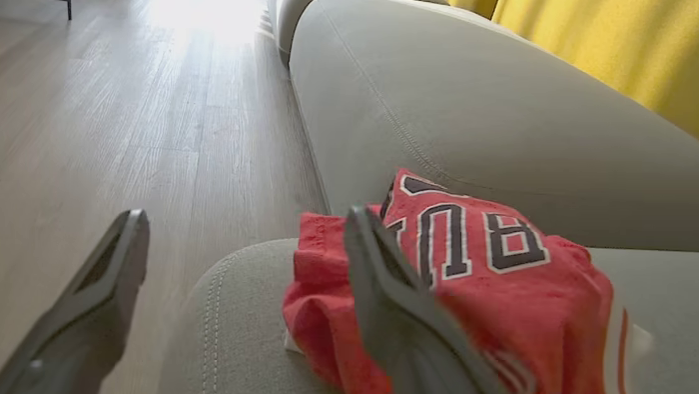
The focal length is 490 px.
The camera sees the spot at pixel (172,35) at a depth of 2.02 m.
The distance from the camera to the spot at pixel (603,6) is 1.19 m.
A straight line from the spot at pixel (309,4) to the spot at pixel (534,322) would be 1.45 m long.
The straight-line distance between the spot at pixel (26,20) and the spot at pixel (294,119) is 1.38 m.
